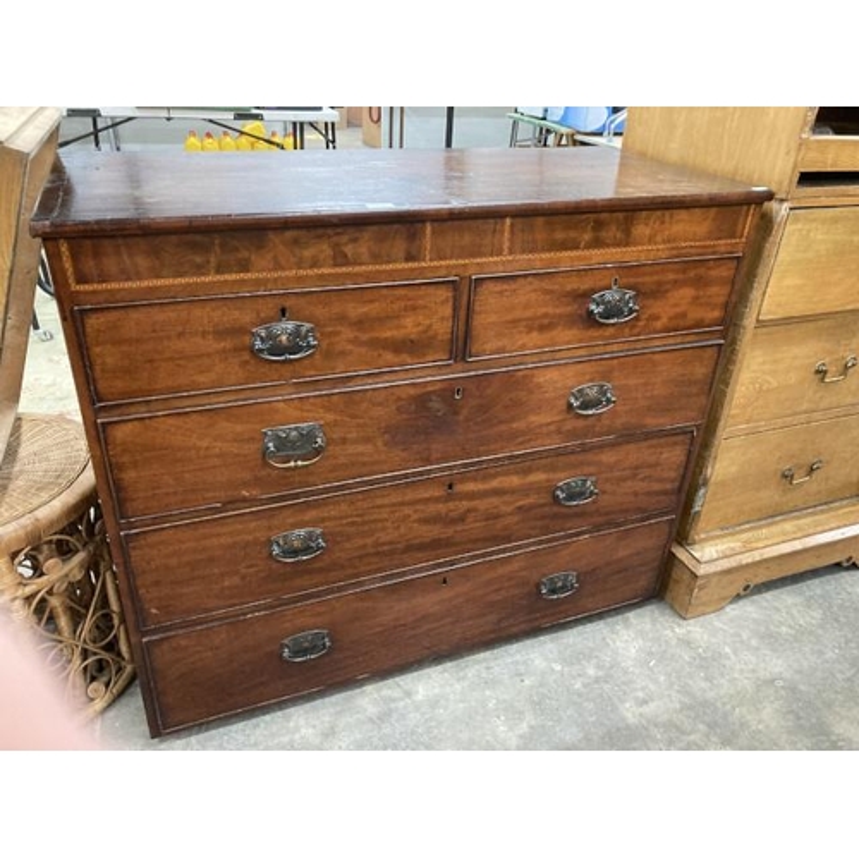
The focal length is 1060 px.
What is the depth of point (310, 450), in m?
1.682
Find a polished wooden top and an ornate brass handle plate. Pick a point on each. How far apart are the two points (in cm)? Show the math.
Polished wooden top: pixel (358, 188), depth: about 166.7 cm
Ornate brass handle plate: pixel (284, 341), depth: about 157.8 cm
Difference in the image plane: about 26.9 cm
Depth difference = 166.7 - 157.8 = 8.9 cm
Straight-line distance = sqrt(difference in the image plane^2 + depth difference^2) = sqrt(26.9^2 + 8.9^2) = 28.3 cm
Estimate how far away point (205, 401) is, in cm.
158.2
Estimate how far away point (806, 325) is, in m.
2.011
